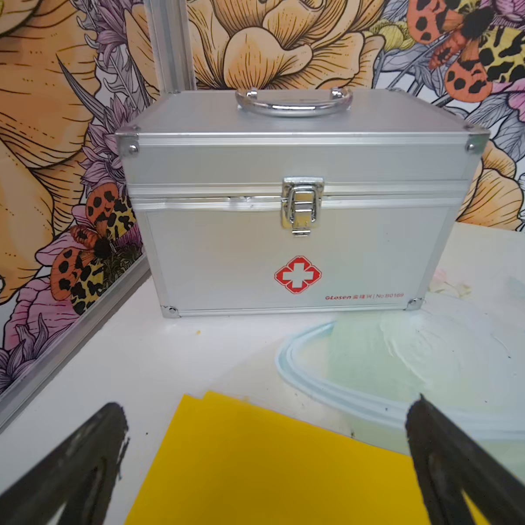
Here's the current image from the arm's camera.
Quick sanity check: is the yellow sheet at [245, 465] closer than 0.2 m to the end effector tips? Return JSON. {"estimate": true}
